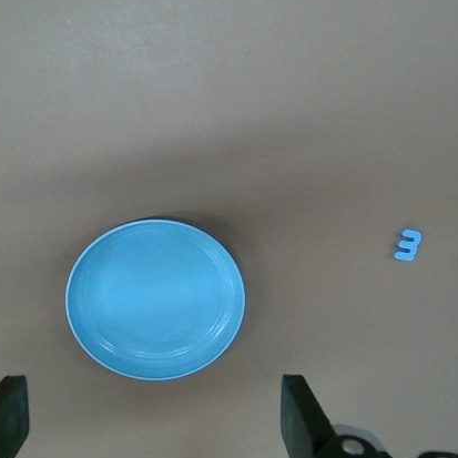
What's the along-axis gap between the gripper tips and the blue plate at 156,299?
A. 0.679 m
B. 0.325 m
B
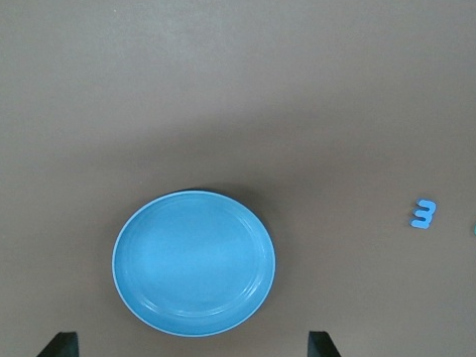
What's the along-axis gap between the gripper tips and the round medium-blue plate at 195,263?
A. 1.509 m
B. 0.542 m
C. 0.904 m
D. 0.325 m
D
